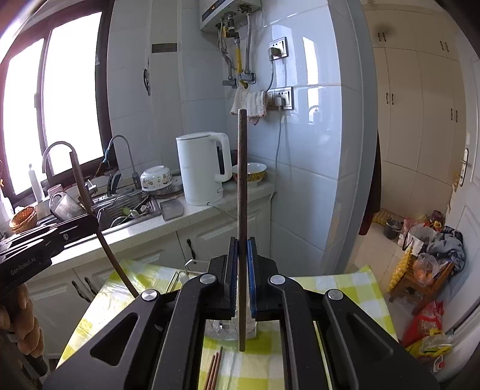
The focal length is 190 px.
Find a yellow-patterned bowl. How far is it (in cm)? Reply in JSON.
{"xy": [255, 169], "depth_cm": 74.4}
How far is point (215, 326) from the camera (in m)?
0.304
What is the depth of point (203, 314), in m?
0.065
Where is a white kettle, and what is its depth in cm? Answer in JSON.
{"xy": [202, 180], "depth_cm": 63.7}
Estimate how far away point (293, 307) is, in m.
0.060
